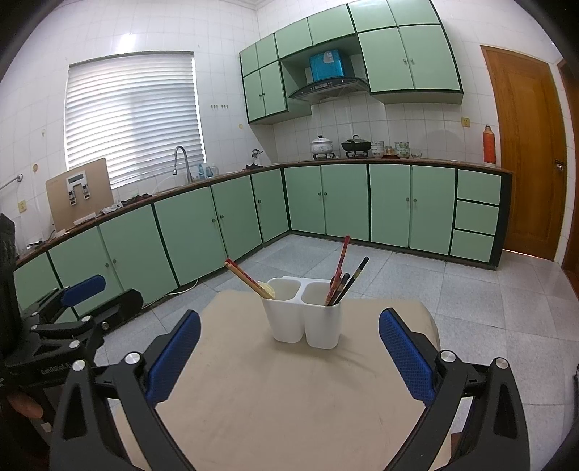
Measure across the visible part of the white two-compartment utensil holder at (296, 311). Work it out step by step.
True span ≈ 14.3 cm
Edge pixels: (264, 309), (342, 315)
Span in the image = √((342 − 264)² + (315 − 309)²) = 78 px
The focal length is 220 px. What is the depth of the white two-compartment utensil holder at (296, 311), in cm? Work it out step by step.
Distance from the camera = focal length × true span / span in the image = 220 × 14.3 / 78 = 40.3 cm
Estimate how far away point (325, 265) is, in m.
1.77
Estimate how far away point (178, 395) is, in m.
0.31
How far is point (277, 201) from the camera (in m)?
2.30
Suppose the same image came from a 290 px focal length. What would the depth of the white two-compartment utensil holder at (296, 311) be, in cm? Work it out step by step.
Distance from the camera = focal length × true span / span in the image = 290 × 14.3 / 78 = 53.2 cm
